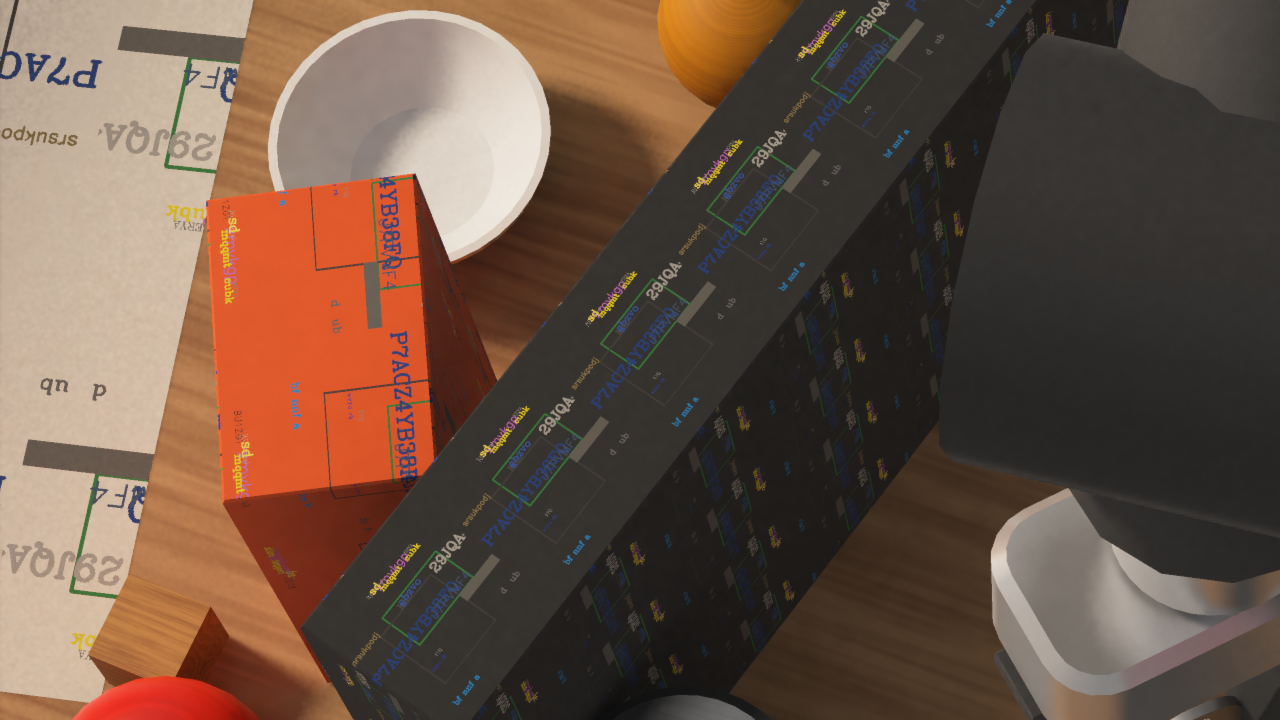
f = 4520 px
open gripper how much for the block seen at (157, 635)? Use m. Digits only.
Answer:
0.04
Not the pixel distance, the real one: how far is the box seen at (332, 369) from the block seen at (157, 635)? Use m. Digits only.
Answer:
0.16
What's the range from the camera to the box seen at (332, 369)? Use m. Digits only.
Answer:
1.31
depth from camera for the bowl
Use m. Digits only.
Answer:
1.52
